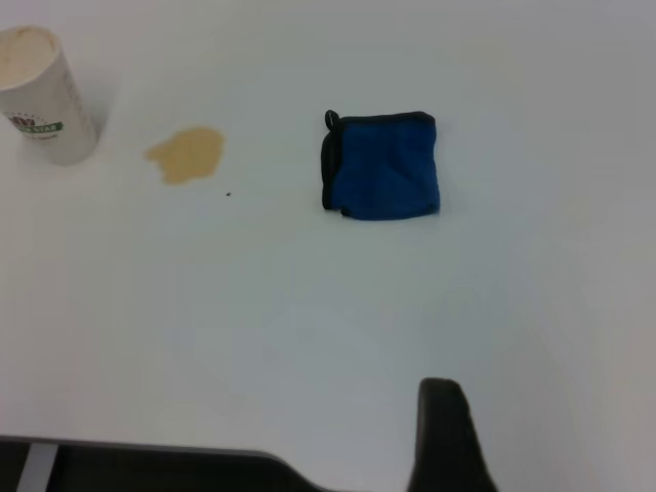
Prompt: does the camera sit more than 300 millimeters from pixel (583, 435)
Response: Yes

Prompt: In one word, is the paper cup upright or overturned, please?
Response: Upright

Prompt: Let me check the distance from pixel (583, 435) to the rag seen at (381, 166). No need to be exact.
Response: Roughly 287 millimeters

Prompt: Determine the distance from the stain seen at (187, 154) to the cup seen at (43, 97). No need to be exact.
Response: Roughly 144 millimeters

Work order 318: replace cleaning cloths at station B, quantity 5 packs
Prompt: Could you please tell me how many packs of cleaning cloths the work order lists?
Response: The work order lists 5 packs of cleaning cloths.

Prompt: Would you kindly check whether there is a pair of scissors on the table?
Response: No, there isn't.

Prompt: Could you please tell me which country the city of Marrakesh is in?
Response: Morocco

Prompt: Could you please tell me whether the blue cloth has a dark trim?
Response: Yes, it does.

